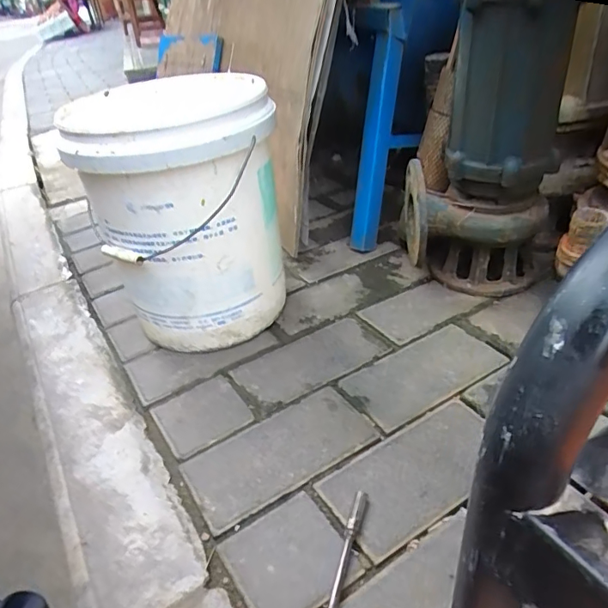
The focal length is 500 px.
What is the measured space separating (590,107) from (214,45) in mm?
1244

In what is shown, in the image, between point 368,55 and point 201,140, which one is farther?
point 368,55

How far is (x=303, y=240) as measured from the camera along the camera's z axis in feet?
3.666

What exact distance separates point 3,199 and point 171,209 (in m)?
1.406

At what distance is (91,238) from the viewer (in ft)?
4.467

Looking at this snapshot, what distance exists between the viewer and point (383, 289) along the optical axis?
0.958m

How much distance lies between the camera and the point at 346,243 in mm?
1139

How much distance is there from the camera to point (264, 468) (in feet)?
2.049

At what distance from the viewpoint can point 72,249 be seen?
52.35 inches

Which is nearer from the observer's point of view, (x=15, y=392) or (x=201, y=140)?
(x=201, y=140)

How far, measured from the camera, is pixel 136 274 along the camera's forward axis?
77.2 centimetres

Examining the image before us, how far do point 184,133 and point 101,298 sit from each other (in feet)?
1.768

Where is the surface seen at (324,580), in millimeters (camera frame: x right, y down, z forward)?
(20, 277, 501)

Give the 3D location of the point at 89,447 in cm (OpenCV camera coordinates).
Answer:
(-29.9, 20.1, 69.6)

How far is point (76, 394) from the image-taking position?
798 mm

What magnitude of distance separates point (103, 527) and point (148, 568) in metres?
0.091

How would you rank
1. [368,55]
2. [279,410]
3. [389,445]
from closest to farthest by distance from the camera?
[389,445]
[279,410]
[368,55]

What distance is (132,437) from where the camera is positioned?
0.705 metres

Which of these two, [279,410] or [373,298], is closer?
[279,410]

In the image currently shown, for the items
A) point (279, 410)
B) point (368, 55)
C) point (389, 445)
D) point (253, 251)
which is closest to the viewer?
point (389, 445)

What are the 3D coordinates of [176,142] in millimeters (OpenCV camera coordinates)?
(-165, -210, 647)

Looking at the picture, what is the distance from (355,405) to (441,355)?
16.6cm

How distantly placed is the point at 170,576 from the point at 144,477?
14.3 centimetres
